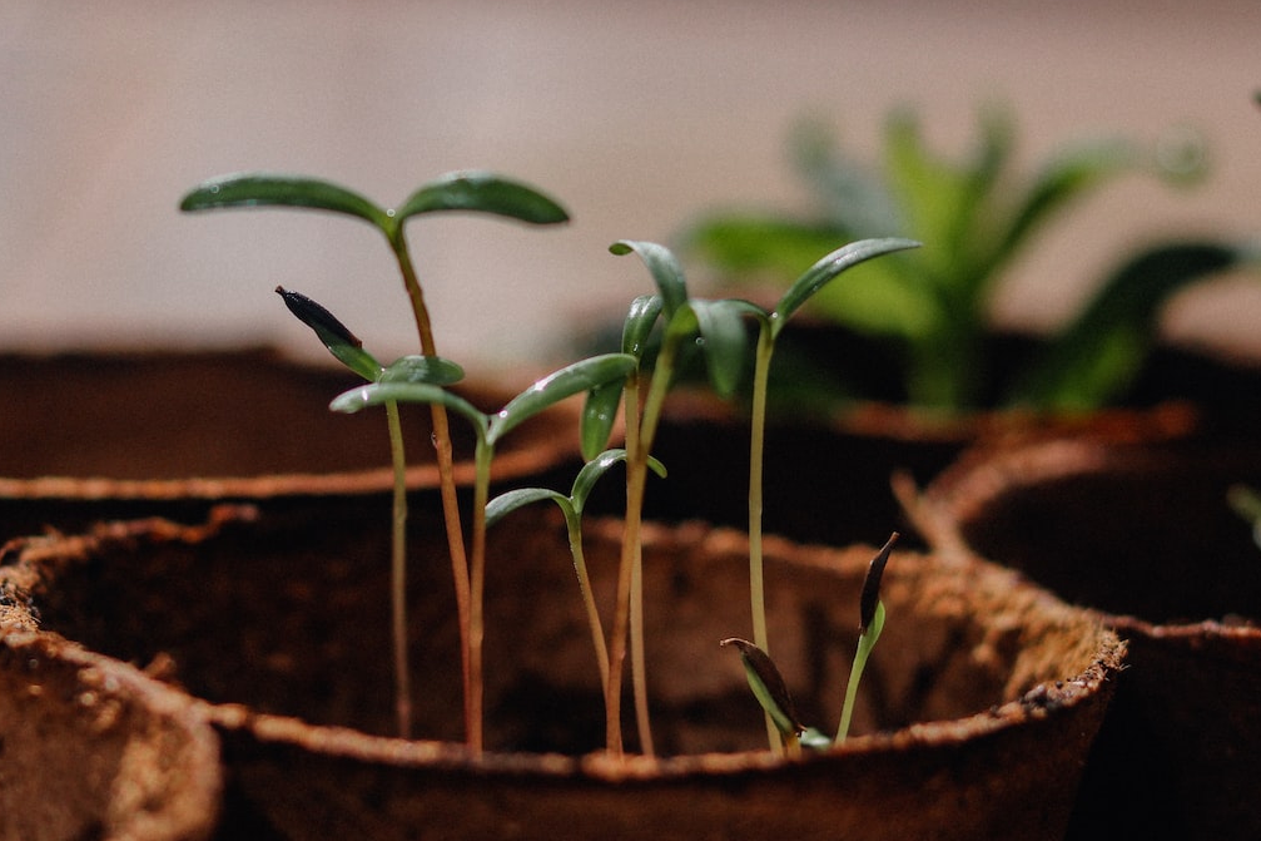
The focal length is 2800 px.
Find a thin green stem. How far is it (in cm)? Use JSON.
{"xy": [443, 469], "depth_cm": 20.9}
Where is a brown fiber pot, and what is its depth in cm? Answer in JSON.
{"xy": [582, 826], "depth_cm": 17.5}
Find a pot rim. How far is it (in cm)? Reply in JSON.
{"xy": [663, 765], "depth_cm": 17.5}
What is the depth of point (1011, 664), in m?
0.212
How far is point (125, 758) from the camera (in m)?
0.179
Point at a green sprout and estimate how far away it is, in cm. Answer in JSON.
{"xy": [397, 245], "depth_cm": 19.6}
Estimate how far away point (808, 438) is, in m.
0.304
